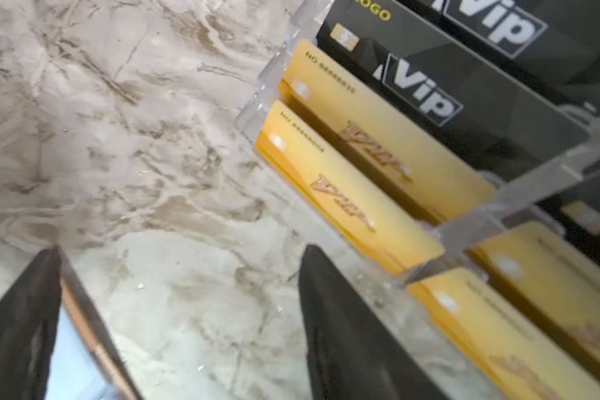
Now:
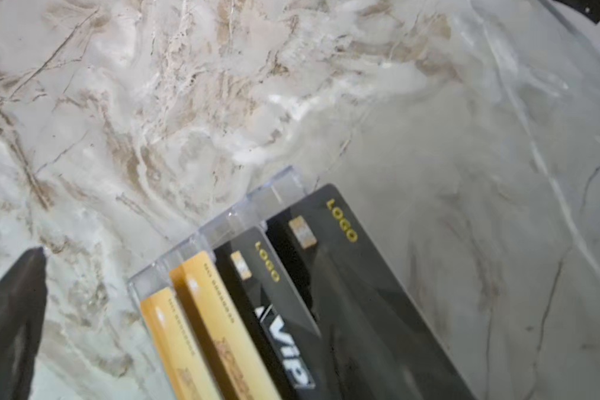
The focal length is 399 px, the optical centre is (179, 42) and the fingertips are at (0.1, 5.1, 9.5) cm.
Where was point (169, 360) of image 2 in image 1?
[299, 181]
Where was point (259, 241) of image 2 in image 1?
out of view
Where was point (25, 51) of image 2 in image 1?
out of view
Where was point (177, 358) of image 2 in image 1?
[307, 172]
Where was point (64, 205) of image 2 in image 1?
[150, 95]
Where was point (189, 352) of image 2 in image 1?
[318, 152]
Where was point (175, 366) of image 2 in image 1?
[307, 183]
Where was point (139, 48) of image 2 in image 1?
out of view
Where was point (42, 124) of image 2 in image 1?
[105, 34]
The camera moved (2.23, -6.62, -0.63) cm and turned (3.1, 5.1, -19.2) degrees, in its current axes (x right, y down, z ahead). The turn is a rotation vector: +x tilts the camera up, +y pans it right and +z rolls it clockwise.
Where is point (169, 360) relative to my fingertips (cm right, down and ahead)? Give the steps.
Same point in image 1: (299, 181)
Lens distortion: small, but non-square pixels can throw off triangulation
Estimated depth: about 21.3 cm
Right of the camera: about -0.5 cm
Down from the camera: about 15.8 cm
Offset = (right, down, depth) - fingertips = (-0.5, 15.8, 21.3) - (0.1, 5.1, 9.5) = (-0.6, 10.7, 11.8) cm
If I closed now, would that point be between the fingertips? no
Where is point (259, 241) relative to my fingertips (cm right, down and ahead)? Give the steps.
Same point in image 1: out of view, so can't triangulate
Estimated depth: about 16.4 cm
Right of the camera: about 3.3 cm
Down from the camera: about 7.6 cm
Offset = (right, down, depth) - fingertips = (3.3, 7.6, 16.4) - (0.1, 5.1, 9.5) = (3.2, 2.5, 6.9) cm
If I closed now, would that point be between the fingertips? no
